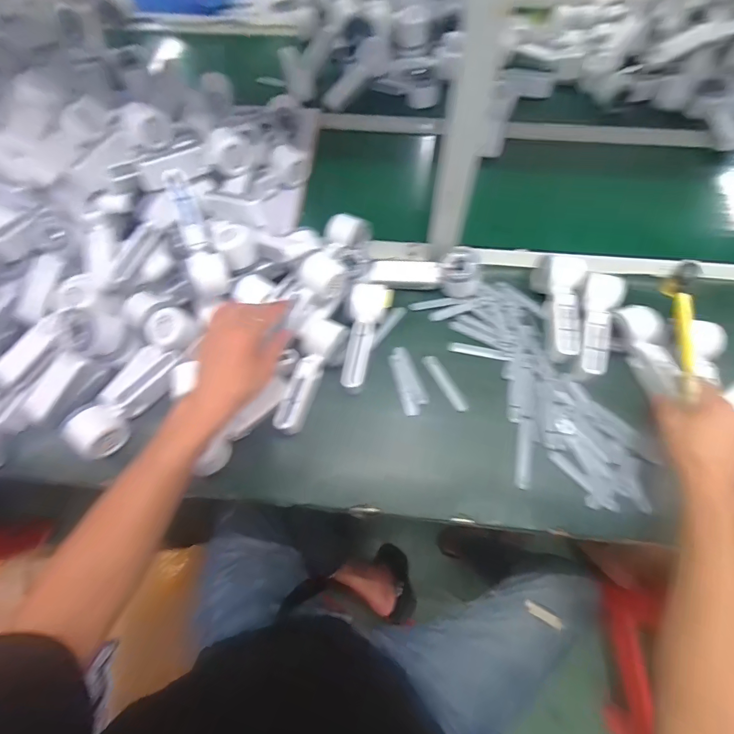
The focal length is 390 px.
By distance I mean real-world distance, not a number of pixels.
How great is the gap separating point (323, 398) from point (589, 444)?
364 millimetres

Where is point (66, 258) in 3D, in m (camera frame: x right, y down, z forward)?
(-0.443, -0.160, 0.567)

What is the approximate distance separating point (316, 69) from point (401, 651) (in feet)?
3.533

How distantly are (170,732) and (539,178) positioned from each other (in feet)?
3.606

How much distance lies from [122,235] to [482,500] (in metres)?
0.641

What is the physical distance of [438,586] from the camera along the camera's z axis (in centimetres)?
104.6

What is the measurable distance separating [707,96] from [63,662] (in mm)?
1296

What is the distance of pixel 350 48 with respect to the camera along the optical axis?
2.685 feet

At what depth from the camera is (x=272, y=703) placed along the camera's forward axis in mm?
486

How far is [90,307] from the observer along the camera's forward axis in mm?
506

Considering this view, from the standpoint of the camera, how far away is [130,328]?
1.740 feet

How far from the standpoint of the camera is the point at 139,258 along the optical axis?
555 mm

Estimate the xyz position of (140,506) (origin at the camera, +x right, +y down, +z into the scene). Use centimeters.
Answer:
(-20.9, 12.8, 35.6)

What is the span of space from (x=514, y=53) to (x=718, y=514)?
973 mm

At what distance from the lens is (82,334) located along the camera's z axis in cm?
49.5

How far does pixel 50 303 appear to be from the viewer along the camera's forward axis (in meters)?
0.532

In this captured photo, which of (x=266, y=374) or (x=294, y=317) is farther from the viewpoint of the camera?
(x=294, y=317)

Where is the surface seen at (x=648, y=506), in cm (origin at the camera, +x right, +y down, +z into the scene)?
(35.6, 17.7, 48.7)

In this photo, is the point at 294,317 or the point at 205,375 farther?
the point at 294,317

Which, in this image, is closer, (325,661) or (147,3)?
(325,661)

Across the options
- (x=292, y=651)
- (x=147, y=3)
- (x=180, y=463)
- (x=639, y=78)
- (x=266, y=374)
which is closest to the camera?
(x=180, y=463)

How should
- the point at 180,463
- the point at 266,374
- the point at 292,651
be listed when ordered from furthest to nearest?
the point at 292,651 > the point at 266,374 > the point at 180,463

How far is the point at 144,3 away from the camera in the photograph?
938 mm
